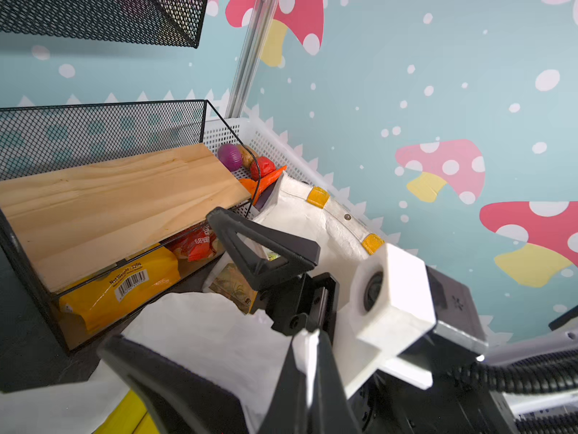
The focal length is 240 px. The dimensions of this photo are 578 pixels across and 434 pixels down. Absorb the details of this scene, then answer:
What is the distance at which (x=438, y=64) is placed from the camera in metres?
0.45

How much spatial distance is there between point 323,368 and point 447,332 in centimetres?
5.1

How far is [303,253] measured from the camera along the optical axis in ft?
0.58

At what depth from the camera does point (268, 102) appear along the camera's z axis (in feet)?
2.32

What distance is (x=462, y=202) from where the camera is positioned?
0.52 metres

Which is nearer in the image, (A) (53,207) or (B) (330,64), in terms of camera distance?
(A) (53,207)

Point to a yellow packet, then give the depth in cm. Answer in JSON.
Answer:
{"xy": [123, 289], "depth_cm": 35.9}

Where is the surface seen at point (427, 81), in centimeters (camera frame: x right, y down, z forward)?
(28.9, -26.4, 47.3)

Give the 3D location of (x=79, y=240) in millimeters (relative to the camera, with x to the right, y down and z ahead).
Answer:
(-241, 25, 304)

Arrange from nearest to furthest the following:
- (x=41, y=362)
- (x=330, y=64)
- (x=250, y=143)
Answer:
(x=41, y=362)
(x=330, y=64)
(x=250, y=143)

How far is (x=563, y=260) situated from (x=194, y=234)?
0.73 meters

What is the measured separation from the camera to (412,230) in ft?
2.01

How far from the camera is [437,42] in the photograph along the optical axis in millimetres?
440

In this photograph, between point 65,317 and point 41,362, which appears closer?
point 65,317

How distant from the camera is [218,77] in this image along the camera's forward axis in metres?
0.66

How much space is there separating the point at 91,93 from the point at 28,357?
40.2 centimetres

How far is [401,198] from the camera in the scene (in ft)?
1.96

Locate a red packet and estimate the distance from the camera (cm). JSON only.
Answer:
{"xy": [194, 244], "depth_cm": 40.1}

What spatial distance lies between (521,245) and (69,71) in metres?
0.92
